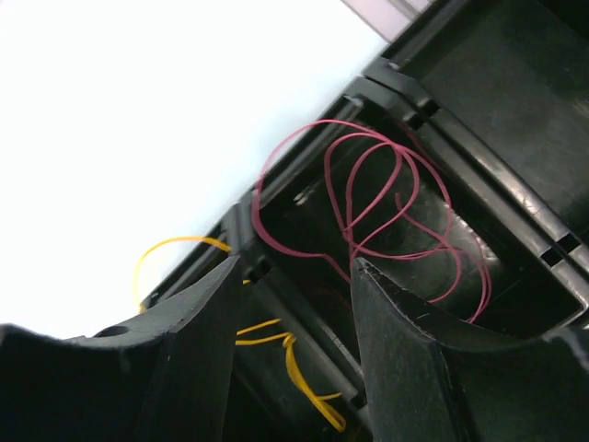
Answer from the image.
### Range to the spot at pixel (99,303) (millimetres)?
341 millimetres.

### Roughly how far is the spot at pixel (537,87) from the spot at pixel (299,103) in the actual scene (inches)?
6.2 inches.

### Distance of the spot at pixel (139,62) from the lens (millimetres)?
316 millimetres.

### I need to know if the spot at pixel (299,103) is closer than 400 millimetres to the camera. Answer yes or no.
Yes.

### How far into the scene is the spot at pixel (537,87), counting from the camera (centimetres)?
22.5 centimetres.

